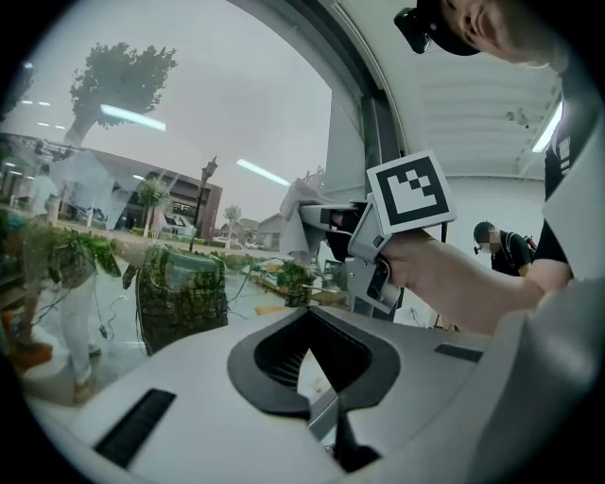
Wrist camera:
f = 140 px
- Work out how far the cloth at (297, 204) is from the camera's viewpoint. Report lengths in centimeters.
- It's 20.7 centimeters away.
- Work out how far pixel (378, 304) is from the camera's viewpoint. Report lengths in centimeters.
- It's 15.4 centimeters away.
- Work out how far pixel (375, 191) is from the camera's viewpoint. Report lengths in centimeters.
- It's 11.7 centimeters away.
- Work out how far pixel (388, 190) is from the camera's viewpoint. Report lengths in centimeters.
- It's 11.0 centimeters away.
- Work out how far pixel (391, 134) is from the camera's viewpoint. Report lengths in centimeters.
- It's 75.2 centimeters away.
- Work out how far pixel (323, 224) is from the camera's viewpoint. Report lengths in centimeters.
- It's 18.4 centimeters away.
